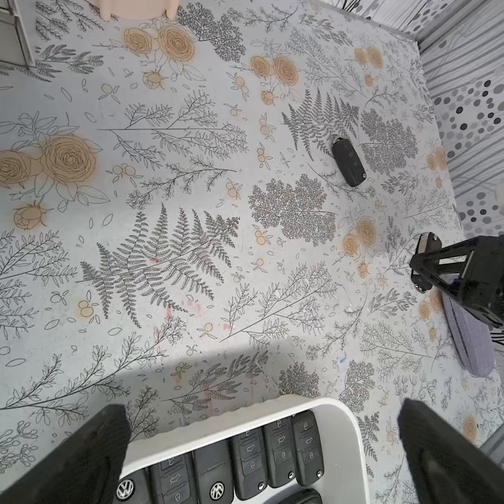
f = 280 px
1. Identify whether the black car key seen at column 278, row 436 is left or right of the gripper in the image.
right
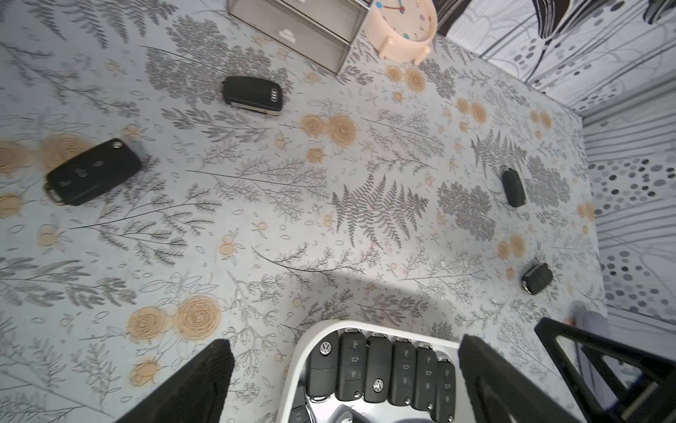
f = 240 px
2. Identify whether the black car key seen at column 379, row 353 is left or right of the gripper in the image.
right
